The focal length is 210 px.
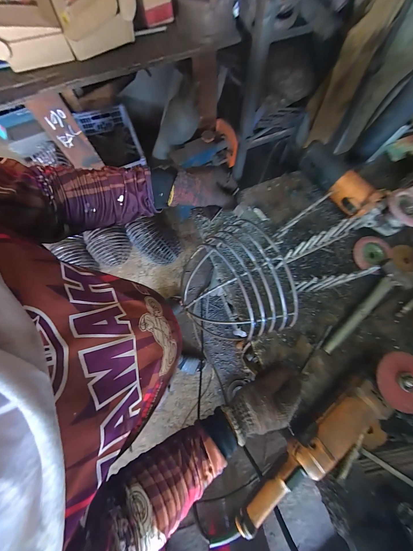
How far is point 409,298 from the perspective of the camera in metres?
0.45

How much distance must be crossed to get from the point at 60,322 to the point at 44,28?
40.89 inches

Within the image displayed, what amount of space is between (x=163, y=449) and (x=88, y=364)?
20.7cm

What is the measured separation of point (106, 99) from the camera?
1525 millimetres

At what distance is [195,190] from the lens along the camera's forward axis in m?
0.38

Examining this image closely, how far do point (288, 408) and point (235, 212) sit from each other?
0.40 metres

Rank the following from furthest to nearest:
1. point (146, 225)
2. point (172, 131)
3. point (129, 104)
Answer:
point (129, 104), point (146, 225), point (172, 131)

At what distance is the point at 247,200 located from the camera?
0.51m

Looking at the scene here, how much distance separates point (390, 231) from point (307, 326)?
264mm

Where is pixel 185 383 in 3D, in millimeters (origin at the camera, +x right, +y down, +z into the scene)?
(-117, 636, 1205)

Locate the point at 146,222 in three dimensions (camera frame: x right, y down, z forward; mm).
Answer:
(-370, -324, 1334)

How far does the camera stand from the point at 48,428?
12.3 cm

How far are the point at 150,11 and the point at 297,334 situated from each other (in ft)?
4.04

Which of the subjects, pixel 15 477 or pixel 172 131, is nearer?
pixel 15 477

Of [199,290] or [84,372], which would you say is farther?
[199,290]

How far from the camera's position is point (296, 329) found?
432 millimetres

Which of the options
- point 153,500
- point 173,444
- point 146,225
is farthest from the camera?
point 146,225

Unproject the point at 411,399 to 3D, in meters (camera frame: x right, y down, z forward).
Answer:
(0.329, 0.199, 0.316)

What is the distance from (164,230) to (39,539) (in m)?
1.41

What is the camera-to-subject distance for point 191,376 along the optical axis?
3.970ft

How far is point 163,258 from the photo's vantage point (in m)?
1.31

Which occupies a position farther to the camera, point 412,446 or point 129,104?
point 129,104

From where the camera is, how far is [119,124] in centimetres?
144.2
